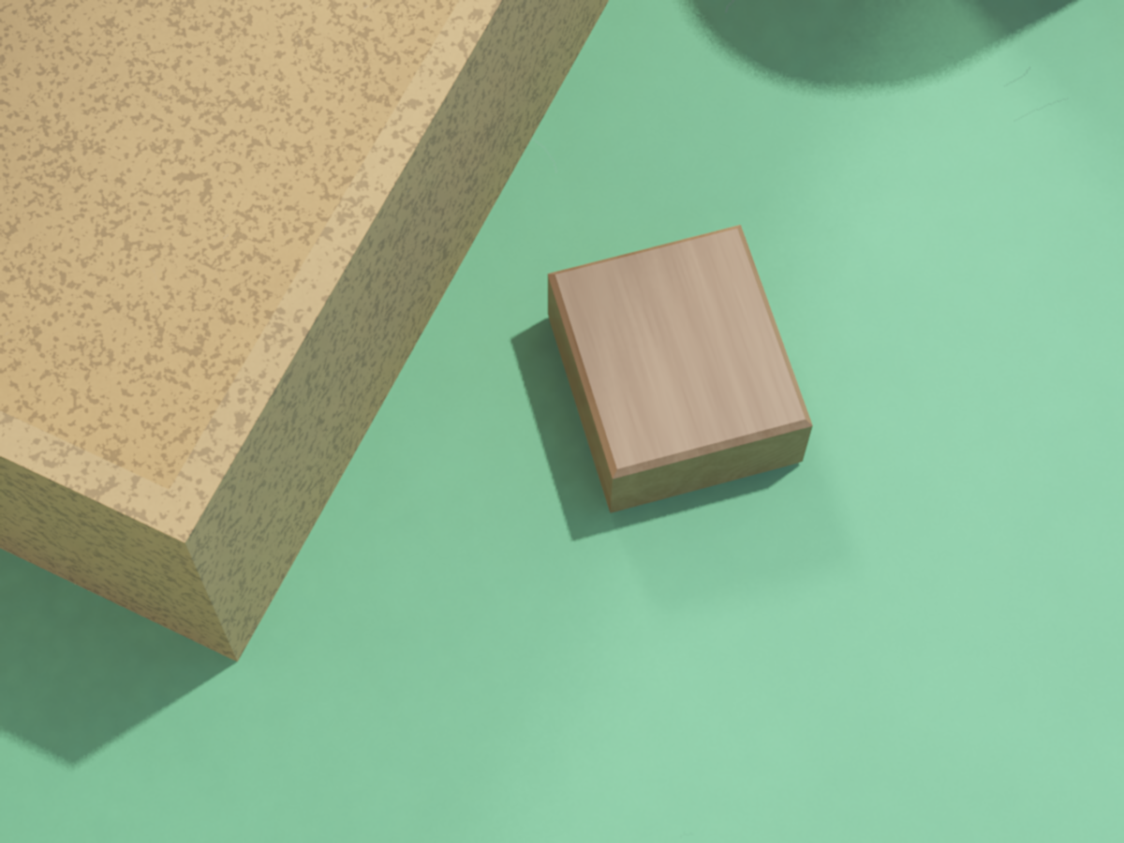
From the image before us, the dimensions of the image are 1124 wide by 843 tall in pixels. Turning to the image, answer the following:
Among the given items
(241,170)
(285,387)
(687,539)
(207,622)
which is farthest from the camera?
(241,170)

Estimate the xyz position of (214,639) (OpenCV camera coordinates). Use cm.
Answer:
(-7.3, 4.6, 46.6)

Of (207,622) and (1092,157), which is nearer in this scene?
(207,622)

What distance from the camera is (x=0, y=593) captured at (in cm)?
48.1

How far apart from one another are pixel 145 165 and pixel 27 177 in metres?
0.027

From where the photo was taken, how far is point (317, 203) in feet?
1.691

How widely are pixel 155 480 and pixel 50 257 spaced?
0.062m

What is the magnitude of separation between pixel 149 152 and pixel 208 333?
50mm

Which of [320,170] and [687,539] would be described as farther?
[320,170]

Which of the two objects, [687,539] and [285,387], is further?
[687,539]

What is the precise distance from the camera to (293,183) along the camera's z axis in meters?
0.518

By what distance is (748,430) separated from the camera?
472 millimetres

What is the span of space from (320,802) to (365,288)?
0.354ft

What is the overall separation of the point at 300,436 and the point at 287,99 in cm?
11.2

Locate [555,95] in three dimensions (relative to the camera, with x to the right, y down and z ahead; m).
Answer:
(-0.001, -0.078, 0.531)

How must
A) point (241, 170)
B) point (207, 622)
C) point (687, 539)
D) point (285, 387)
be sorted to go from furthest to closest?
1. point (241, 170)
2. point (687, 539)
3. point (207, 622)
4. point (285, 387)

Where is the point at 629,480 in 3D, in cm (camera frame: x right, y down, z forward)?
(1.4, 1.3, 47.3)

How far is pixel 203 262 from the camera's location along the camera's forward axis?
0.509 m

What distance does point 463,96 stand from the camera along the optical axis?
0.456 m

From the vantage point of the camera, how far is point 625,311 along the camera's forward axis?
1.583 feet

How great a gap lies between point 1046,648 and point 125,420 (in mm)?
208

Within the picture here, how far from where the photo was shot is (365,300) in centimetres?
45.1

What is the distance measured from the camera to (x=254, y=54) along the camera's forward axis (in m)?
0.531
